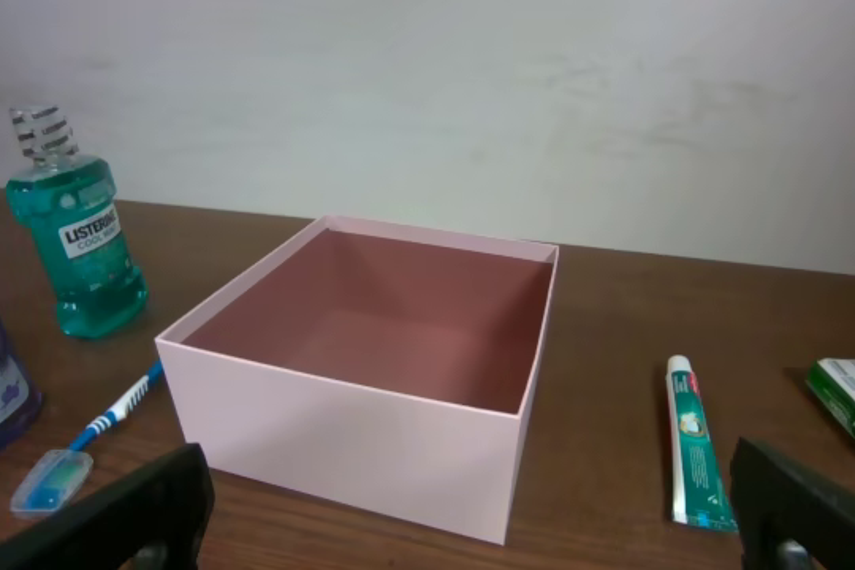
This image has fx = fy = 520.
- How far to go forward till I'm level with the toothpaste tube near (703, 509) in centimetres? Tell me briefly.
- Estimated 13.5 cm.
- Determine the left-right offset of the toothpaste tube near (703, 509) from the fingertips. I need it in centimetres. Tell me briefly.
- Just about 13.6 cm to the right.
- Tell me if the container near (352, 363) is further right than the fingers.
- No.
- Give the horizontal offset in the image from the fingertips to the teal Listerine mouthwash bottle near (59, 192). I need it in centimetres. Tell me briefly.
- Close to 28.6 cm to the left.
- What forward distance along the gripper's pointing direction separates the fingertips from the teal Listerine mouthwash bottle near (59, 192) in centimetres? Tell me briefly.
- Approx. 28.3 cm.
- up or down, gripper frame, gripper line to the toothpaste tube near (703, 509), how far
I need it in centimetres. Tell me briefly.
- About 16.1 cm down.
